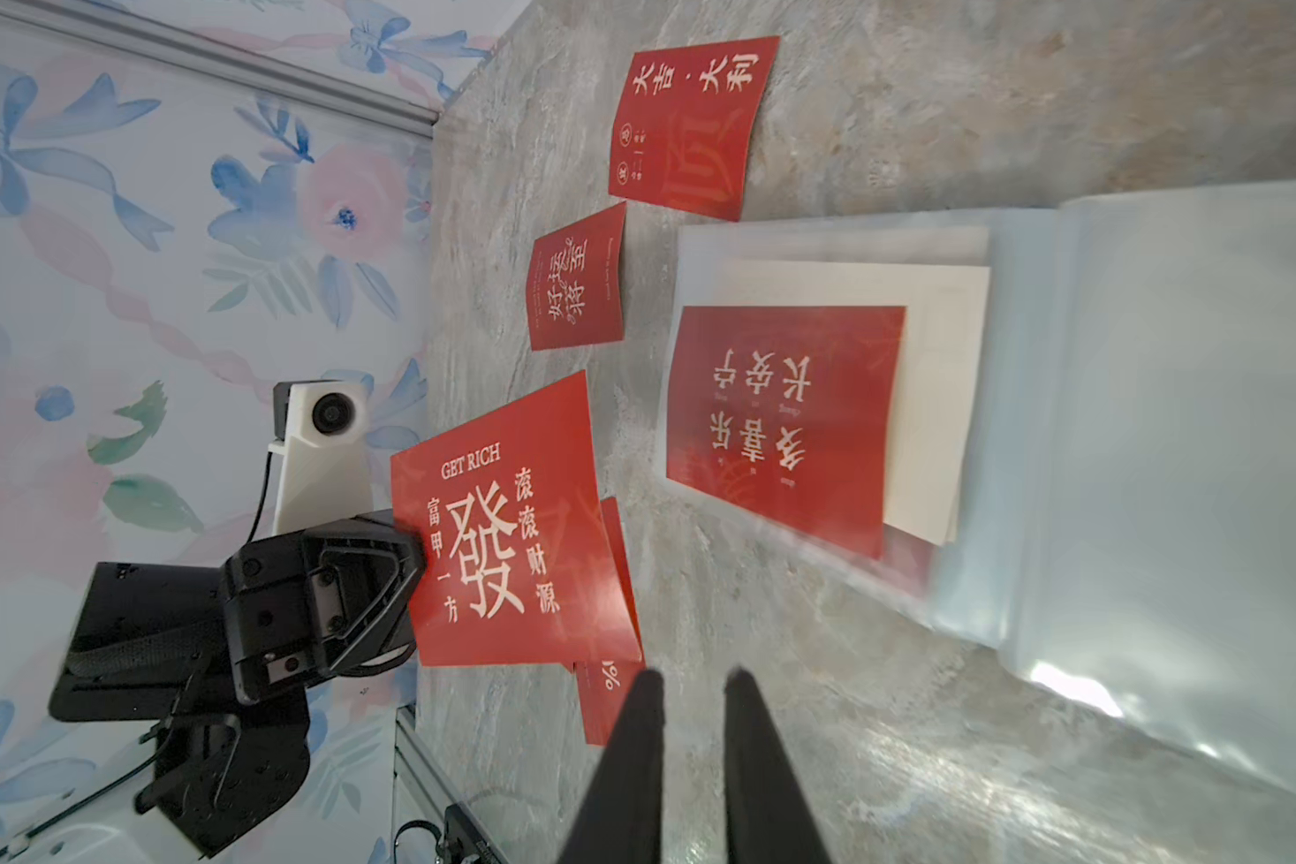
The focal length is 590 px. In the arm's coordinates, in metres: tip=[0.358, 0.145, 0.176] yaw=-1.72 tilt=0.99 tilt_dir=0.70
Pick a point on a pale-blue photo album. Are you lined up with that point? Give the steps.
Pale-blue photo album: at (1270, 428)
Where the gripper would land, going straight down: (1046, 575)
Error right in the image ≈ 0.055 m
Error up in the image ≈ 0.043 m
Image right, in the arm's axes = (cos(yaw), sin(yaw)) = (cos(-1.72), sin(-1.72)) = (-0.149, -0.989)
Image up, in the arm's axes = (-sin(yaw), cos(yaw)) = (0.989, -0.149)
Move = error right × image right + error up × image up = 0.055 × (-0.149, -0.989) + 0.043 × (0.989, -0.149) = (0.034, -0.061) m
Goal = tip + move = (0.358, 0.145) + (0.034, -0.061) = (0.392, 0.084) m
Distance to move = √(0.034² + (-0.061)²) = 0.070 m
Lined up (within 0.02 m)? 0.070 ≥ 0.02, so no
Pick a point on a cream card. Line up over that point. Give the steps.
Cream card: at (941, 382)
Where the gripper would land, going straight down: (1046, 575)
Error right in the image ≈ -0.031 m
Error up in the image ≈ 0.059 m
Image right, in the arm's axes = (cos(yaw), sin(yaw)) = (cos(-1.72), sin(-1.72)) = (-0.149, -0.989)
Image up, in the arm's axes = (-sin(yaw), cos(yaw)) = (0.989, -0.149)
Move = error right × image right + error up × image up = -0.031 × (-0.149, -0.989) + 0.059 × (0.989, -0.149) = (0.063, 0.022) m
Goal = tip + move = (0.358, 0.145) + (0.063, 0.022) = (0.421, 0.167) m
Distance to move = √(0.063² + 0.022²) = 0.067 m
Lined up before moving (within 0.02 m)? 0.067 ≥ 0.02, so no
